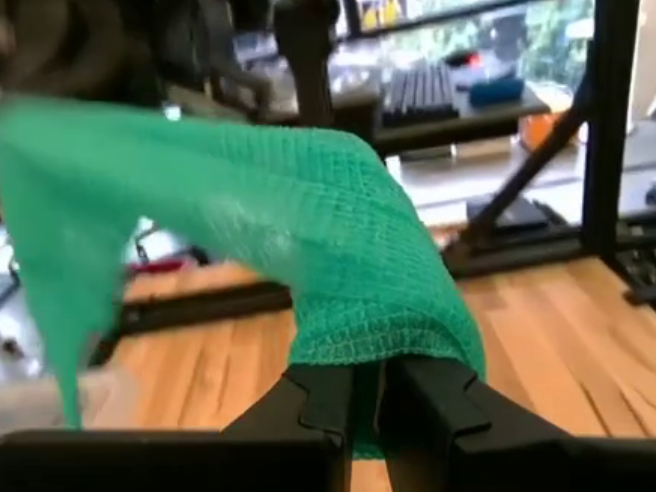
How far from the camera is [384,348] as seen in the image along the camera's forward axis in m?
0.085

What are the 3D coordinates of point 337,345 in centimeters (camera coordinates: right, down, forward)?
(0.2, 1.7, 8.4)

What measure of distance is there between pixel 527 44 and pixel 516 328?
140.99 inches

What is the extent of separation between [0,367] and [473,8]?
3.647m

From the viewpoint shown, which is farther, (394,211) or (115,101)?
(115,101)

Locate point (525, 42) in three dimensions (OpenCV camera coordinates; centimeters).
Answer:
(142.7, -146.9, 359.0)

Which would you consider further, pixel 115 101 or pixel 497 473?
pixel 115 101

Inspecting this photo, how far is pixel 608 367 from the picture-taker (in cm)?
52.7

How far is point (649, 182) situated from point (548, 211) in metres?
2.144

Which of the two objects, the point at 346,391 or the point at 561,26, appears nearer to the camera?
the point at 346,391

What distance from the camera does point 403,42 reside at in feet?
11.580

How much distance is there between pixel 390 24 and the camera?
3471mm

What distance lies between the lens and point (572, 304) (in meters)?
0.627

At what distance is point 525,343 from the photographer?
581 millimetres

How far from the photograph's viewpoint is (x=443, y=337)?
0.087 meters

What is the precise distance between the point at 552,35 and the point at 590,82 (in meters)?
3.503

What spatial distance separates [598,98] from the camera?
59.8 cm

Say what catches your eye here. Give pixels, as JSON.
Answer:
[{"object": "bandage", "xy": [273, 238]}]
